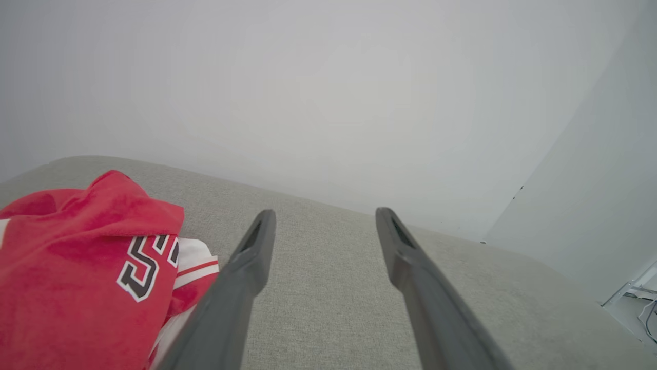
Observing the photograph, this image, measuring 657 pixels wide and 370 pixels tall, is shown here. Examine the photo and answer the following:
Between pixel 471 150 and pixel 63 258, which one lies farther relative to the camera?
pixel 471 150

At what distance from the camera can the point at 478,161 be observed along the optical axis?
68.1cm

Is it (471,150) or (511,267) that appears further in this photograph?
(471,150)

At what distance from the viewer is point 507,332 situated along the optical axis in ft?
0.928

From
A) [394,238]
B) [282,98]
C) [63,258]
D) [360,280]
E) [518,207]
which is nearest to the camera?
[394,238]

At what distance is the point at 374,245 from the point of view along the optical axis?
363mm

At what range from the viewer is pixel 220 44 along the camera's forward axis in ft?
1.517

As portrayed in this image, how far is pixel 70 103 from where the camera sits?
0.465 metres

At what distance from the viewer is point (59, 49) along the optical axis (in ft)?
1.383

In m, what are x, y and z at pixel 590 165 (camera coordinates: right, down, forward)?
(0.742, -0.034, 0.675)

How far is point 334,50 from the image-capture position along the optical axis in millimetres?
499

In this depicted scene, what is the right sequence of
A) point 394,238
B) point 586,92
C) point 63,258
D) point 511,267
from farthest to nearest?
point 586,92, point 511,267, point 63,258, point 394,238

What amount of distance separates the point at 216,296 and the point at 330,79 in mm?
517

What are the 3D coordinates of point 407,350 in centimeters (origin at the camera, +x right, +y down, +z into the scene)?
(7.7, 16.6, 23.6)

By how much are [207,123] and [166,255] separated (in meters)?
0.397

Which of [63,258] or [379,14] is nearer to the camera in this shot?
[63,258]

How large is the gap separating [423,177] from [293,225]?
445 millimetres

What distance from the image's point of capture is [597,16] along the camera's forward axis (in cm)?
54.5

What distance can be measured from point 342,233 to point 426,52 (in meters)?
0.429

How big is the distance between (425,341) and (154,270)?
0.193m

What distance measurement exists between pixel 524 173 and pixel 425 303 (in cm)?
87.2

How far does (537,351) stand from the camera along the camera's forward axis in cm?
27.2

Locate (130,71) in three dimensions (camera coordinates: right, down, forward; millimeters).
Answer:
(-373, -200, 459)
